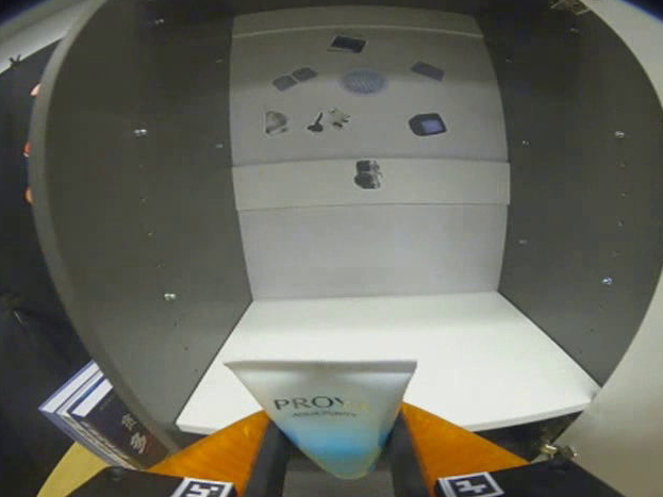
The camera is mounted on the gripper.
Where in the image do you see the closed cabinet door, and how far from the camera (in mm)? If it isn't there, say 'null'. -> null
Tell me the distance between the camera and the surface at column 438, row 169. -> It's 443 mm away.
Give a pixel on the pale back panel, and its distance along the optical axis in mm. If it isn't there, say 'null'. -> column 369, row 245, 476 mm
